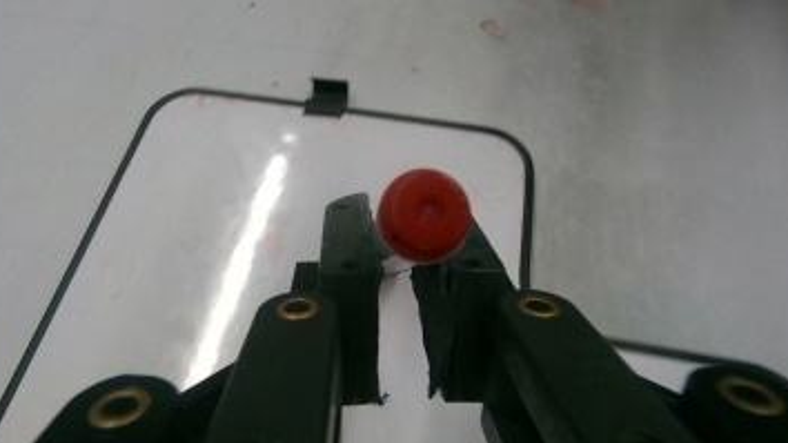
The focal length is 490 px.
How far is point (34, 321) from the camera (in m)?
0.166
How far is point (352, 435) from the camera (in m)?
0.146
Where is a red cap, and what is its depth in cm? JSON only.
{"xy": [424, 217], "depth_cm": 7.8}
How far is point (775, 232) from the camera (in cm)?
17.9
